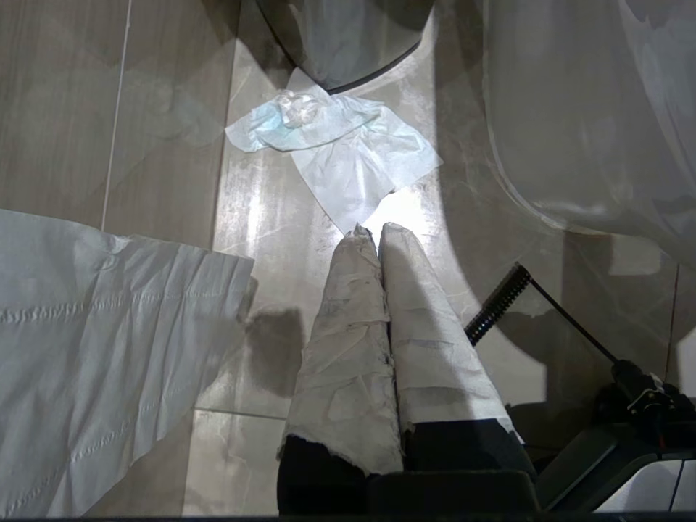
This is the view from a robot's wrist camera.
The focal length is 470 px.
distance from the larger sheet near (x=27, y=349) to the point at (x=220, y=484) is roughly 0.570 m
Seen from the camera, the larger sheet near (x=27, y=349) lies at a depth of 0.113 m.
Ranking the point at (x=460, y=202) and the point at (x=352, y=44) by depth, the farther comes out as the point at (x=460, y=202).
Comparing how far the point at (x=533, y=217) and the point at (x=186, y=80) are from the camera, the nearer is the point at (x=186, y=80).
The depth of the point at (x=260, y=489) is 0.605 m.
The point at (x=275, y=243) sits 0.616 m from the camera.
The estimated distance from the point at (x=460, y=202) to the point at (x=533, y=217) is 0.100 m.
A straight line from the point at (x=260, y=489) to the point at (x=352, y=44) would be 0.560 m long.
